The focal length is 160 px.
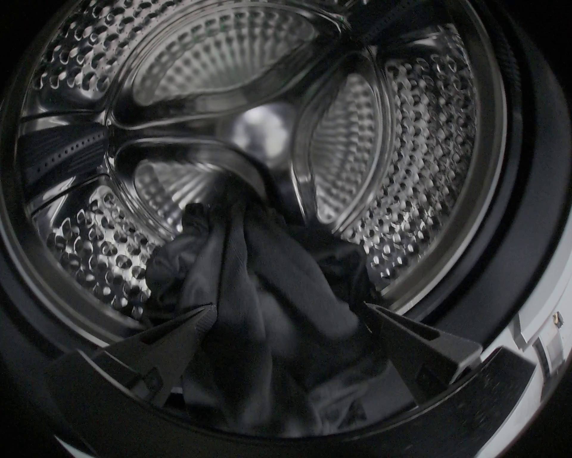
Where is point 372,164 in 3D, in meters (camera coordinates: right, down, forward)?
(0.171, -0.126, 0.266)

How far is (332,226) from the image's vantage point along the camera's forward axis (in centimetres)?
31.6

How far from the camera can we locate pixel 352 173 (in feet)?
0.94

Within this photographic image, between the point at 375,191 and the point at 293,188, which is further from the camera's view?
the point at 375,191

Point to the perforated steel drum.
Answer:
(429, 148)

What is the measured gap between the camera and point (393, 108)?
0.19m

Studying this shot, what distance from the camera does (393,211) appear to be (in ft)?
0.76

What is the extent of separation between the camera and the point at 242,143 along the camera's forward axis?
7.45 inches

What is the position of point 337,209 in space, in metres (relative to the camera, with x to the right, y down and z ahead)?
(0.107, -0.039, 0.308)

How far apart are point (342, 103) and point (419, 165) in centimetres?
16.0

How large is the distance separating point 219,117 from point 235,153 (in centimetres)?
5.4

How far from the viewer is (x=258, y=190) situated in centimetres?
22.1

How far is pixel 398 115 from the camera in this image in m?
0.18

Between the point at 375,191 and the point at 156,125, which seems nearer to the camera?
the point at 156,125

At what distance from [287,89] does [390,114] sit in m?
0.18

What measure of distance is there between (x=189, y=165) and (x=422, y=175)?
1.135 ft

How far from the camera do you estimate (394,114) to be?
0.19 m

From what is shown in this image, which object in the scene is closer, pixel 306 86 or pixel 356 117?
pixel 306 86
